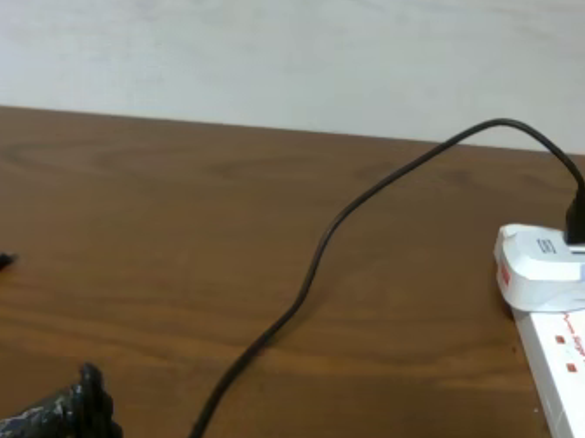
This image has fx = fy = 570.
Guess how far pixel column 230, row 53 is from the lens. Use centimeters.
59.2 cm, roughly.
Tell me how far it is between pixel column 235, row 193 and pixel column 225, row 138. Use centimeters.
That's roughly 12.2 cm.
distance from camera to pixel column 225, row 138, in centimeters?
60.6 cm from the camera.
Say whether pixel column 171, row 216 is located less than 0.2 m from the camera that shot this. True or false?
False.
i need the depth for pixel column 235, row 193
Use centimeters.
That's 50.3 cm.
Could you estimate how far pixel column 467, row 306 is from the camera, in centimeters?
Estimated at 36.8 cm.
